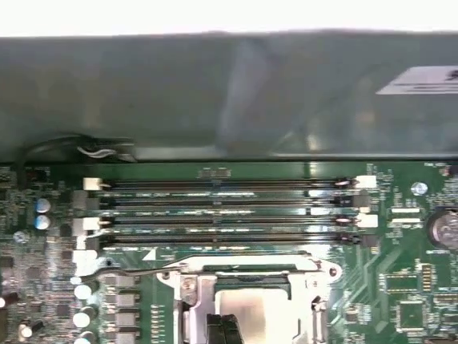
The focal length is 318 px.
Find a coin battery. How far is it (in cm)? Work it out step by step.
Location: (446, 229)
Opposite edges: (442, 209), (442, 248)
Size in pixels = 248 - 209 = 39 px
Physical size ≈ 2.2 cm
Depth = focal length * physical size / size in pixels = 318 * 2.2 / 39 = 17.9 cm
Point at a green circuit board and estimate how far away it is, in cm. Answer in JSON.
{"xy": [394, 265], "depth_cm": 18.0}
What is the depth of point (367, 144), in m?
0.15
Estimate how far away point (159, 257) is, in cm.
17.9
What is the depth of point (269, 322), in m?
0.17
